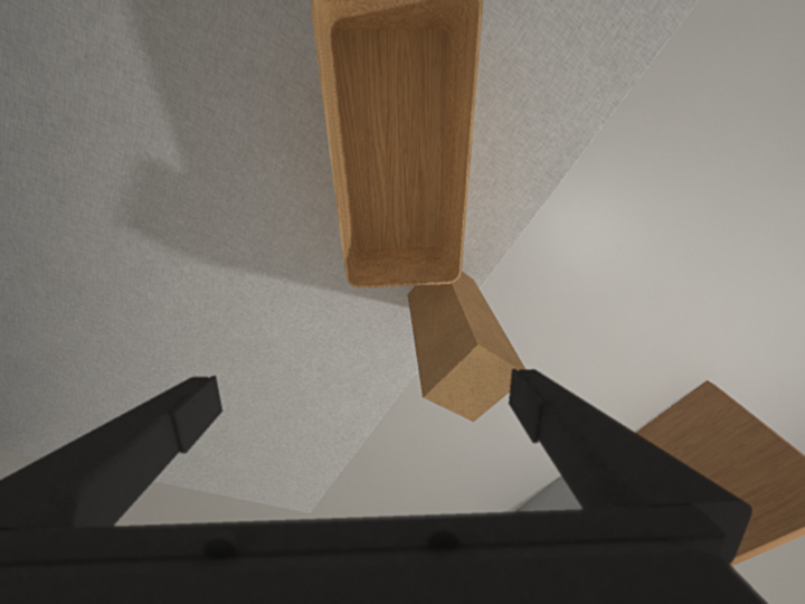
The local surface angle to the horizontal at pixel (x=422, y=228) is 0 deg.
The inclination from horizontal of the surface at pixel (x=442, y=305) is 90 deg.
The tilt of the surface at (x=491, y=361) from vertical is 89 deg.
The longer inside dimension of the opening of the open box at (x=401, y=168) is 28.2 centimeters.
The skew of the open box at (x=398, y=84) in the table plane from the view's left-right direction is 89 deg.
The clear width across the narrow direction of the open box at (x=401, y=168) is 14.4 centimeters.
